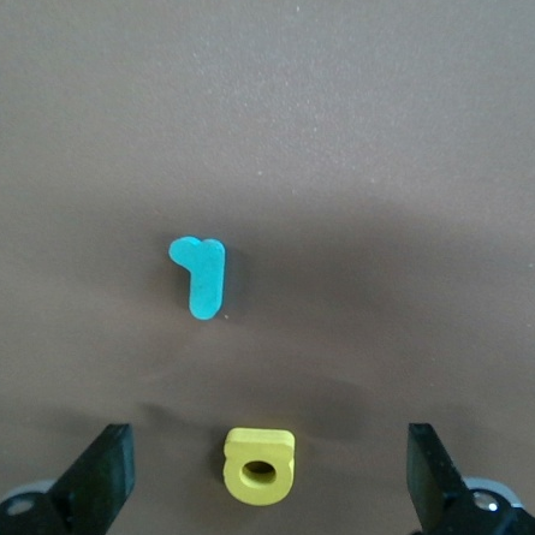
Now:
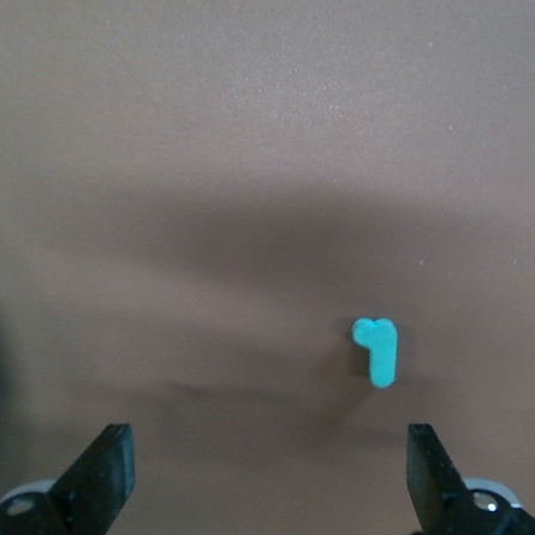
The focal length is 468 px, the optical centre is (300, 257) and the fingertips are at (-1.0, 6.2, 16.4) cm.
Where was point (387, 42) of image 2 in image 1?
out of view
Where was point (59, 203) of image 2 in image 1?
out of view
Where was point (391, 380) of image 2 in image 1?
[214, 311]
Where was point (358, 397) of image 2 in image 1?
[181, 332]
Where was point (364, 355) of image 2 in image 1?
[186, 279]
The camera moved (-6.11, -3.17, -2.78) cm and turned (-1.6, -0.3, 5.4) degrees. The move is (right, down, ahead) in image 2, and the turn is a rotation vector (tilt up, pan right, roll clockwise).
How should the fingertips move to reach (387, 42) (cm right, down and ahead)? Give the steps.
Same point in image 1: out of view, so can't triangulate
Depth by eye: about 16.1 cm
Right of the camera = (x - centre x) * depth / focal length = (387 - 300) * 16.1 / 468 = 3.0 cm
Down from the camera = (y - centre y) * depth / focal length = (42 - 257) * 16.1 / 468 = -7.4 cm
Offset = (right, down, depth) - fingertips = (3.0, -7.4, 16.1) - (-1.0, 6.2, 16.4) = (4.0, -13.6, -0.3) cm
If I closed now, would that point be between the fingertips? no
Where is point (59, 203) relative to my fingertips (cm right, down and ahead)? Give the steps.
Same point in image 1: out of view, so can't triangulate
Depth by eye: about 17.4 cm
Right of the camera = (x - centre x) * depth / focal length = (59 - 300) * 17.4 / 468 = -9.0 cm
Down from the camera = (y - centre y) * depth / focal length = (203 - 257) * 17.4 / 468 = -2.0 cm
Offset = (right, down, depth) - fingertips = (-9.0, -2.0, 17.4) - (-1.0, 6.2, 16.4) = (-8.0, -8.2, 1.0) cm
If I closed now, would that point be between the fingertips? no
